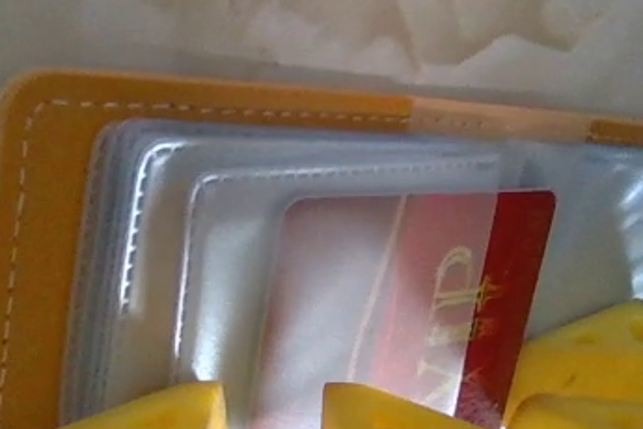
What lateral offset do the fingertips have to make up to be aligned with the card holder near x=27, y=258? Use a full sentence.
To line the gripper up with the card holder near x=27, y=258, it needs to move 1.1 inches left.
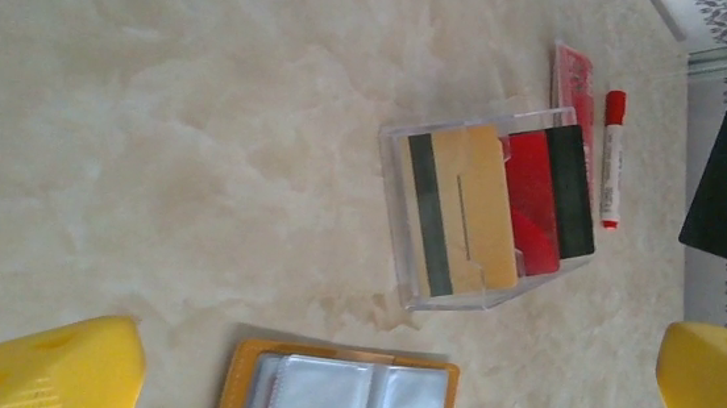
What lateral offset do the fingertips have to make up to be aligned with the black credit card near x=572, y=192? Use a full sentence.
To line the gripper up with the black credit card near x=572, y=192, it needs to move 4.3 inches right.
